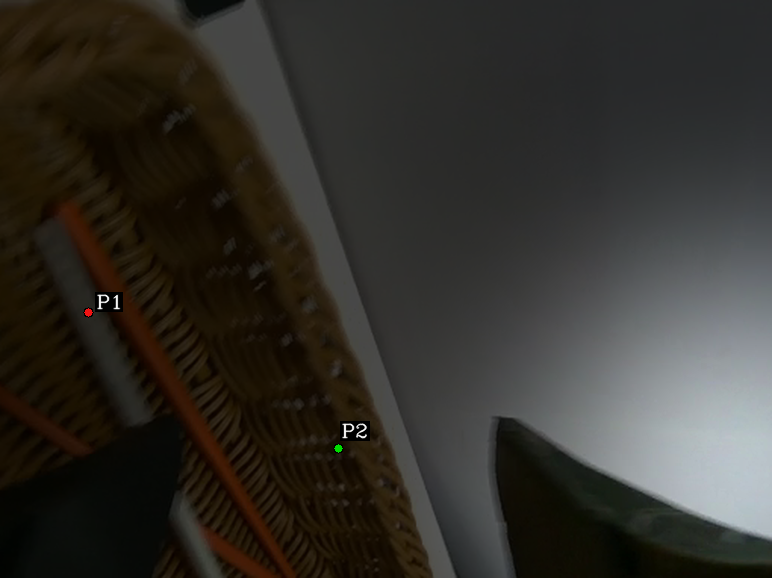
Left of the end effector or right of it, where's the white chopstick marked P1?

left

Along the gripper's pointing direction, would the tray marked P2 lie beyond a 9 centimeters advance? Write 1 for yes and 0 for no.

0

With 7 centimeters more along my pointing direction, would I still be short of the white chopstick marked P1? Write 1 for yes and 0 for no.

0

